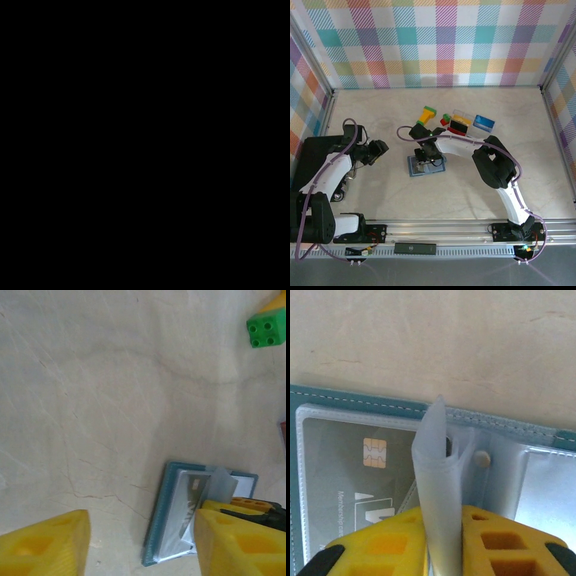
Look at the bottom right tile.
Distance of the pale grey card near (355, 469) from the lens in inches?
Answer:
4 in
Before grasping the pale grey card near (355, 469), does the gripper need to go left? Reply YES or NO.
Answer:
YES
